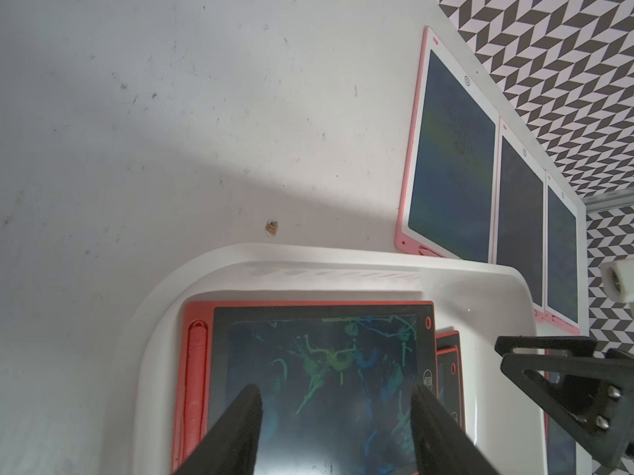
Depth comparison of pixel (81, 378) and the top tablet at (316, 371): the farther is the top tablet at (316, 371).
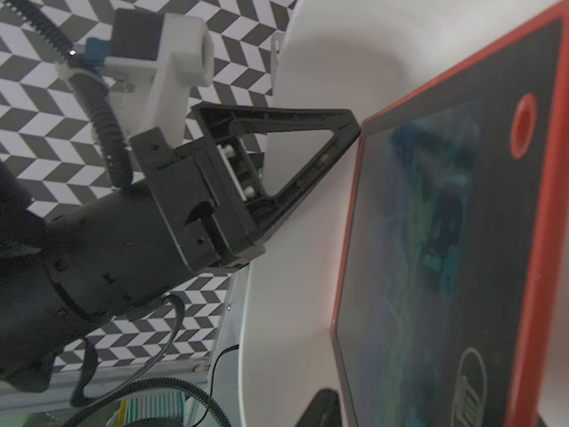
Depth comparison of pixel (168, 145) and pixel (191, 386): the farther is pixel (191, 386).
